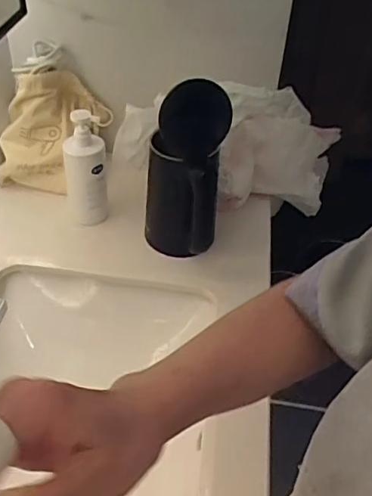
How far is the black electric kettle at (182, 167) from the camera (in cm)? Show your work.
Opposite edges: (198, 78), (172, 256)
Actual span: about 26.6 cm
Apparent span = sqrt((198 - 172)^2 + (256 - 78)^2) = 180 px
Focal length: about 530 px
Depth = focal length * actual span / apparent span = 530 * 26.6 / 180 = 78.3 cm
